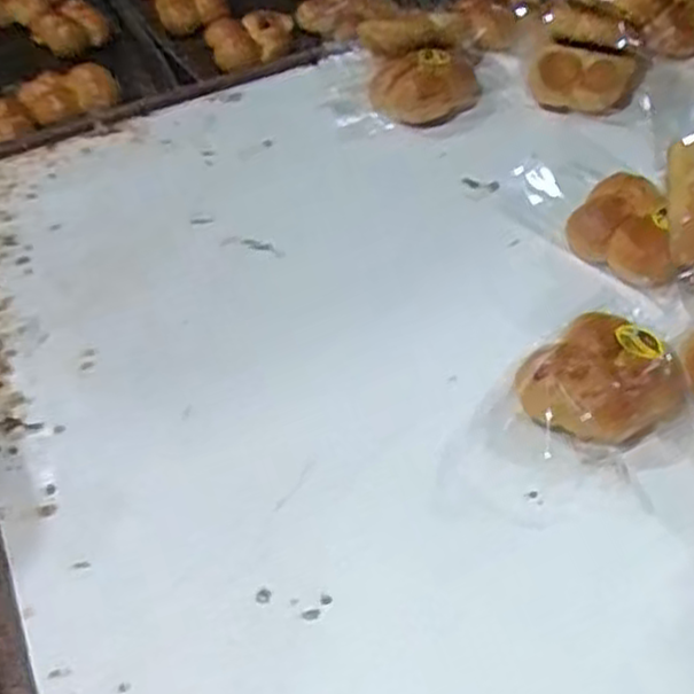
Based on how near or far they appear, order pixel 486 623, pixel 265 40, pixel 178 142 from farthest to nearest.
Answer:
pixel 265 40, pixel 178 142, pixel 486 623

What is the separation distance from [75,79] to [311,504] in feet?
2.648

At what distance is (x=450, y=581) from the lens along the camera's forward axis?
57.8 centimetres

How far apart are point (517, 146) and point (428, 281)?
20.5 centimetres

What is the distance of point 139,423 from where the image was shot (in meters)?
0.676

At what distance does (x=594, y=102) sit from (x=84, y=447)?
0.638 meters

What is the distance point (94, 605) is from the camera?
584 mm

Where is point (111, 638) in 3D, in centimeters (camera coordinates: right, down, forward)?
(-15.8, 19.5, 56.7)

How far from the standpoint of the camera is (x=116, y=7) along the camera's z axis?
1333 millimetres

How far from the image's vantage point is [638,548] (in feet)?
1.895

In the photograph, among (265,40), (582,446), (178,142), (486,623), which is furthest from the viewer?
(265,40)

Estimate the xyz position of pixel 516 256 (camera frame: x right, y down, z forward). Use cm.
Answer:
(15.6, -8.3, 77.6)

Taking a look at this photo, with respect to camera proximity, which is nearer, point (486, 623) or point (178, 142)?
point (486, 623)

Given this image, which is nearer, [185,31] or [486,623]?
[486,623]

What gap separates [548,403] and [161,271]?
15.37 inches

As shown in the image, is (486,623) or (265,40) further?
(265,40)

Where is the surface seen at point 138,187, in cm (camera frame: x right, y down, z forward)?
(-22.3, -17.0, 90.4)

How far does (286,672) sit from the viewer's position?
543 mm

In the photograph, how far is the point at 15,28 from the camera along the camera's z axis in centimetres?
134.9

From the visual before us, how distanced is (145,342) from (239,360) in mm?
91

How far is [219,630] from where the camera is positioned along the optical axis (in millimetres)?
565

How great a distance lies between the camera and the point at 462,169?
871 mm

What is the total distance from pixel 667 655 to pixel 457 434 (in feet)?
0.688
